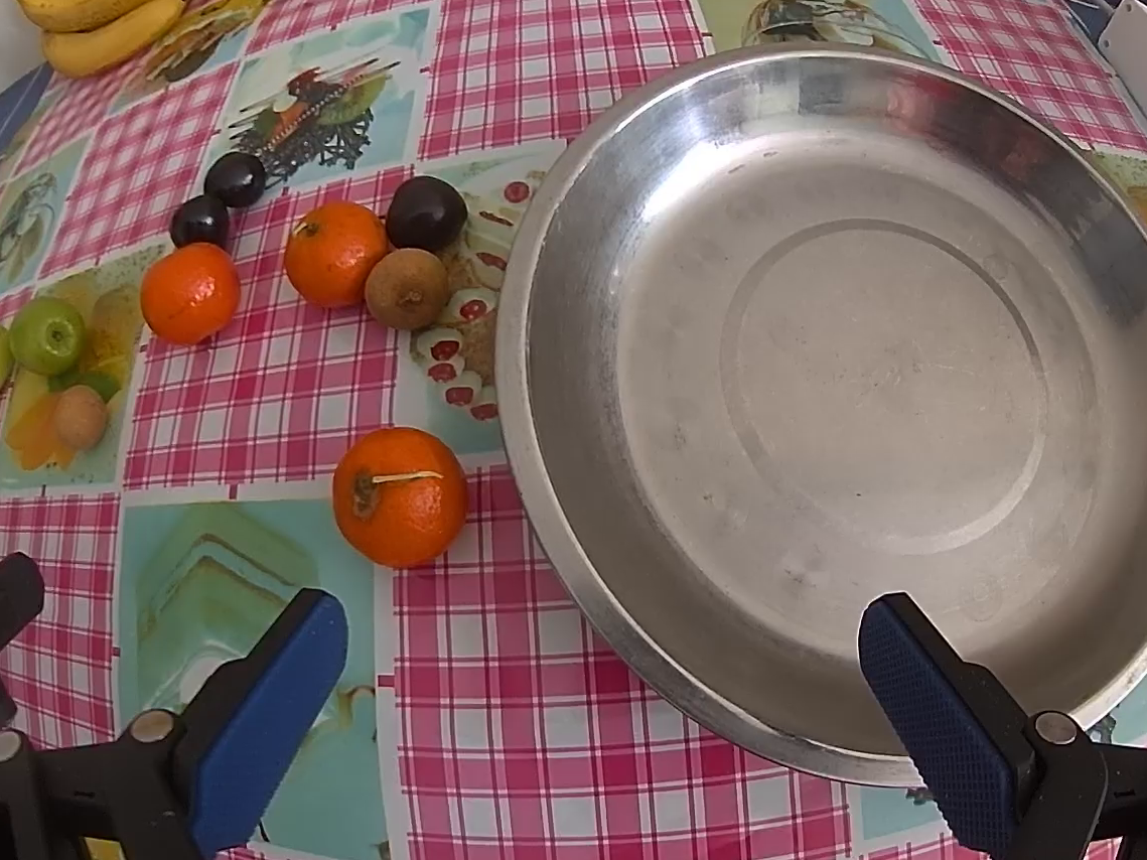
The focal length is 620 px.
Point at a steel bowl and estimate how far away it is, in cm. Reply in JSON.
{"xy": [835, 337], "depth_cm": 18.3}
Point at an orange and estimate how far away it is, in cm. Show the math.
Position in the image: (398, 483)
Endpoints: (399, 427), (399, 567)
Size in the image = 567 - 427 = 140 px
Physical size ~ 3.6 cm
Depth = focal length * physical size / size in the image = 620 * 3.6 / 140 = 15.9 cm
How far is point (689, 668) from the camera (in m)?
0.126
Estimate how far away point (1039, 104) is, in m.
0.216
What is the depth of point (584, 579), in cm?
13.3
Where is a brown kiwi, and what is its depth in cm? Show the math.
Position in the image: (410, 288)
Endpoints: (384, 323), (431, 253)
Size in the image = sqrt((431 - 384)**2 + (323 - 253)**2) = 84 px
Physical size ~ 2.6 cm
Depth = focal length * physical size / size in the image = 620 * 2.6 / 84 = 19.2 cm
